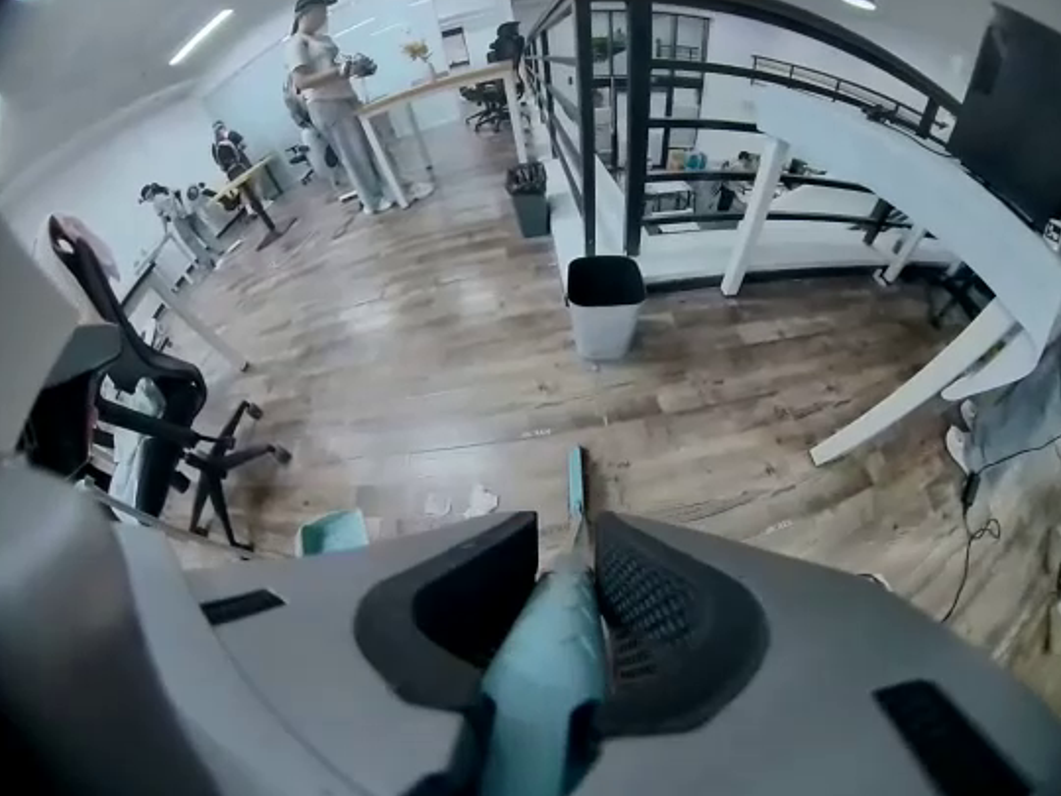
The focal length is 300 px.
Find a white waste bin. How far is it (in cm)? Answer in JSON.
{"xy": [606, 285], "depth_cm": 94.7}
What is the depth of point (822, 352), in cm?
93.9
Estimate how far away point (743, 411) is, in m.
0.846
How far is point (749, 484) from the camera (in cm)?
72.6
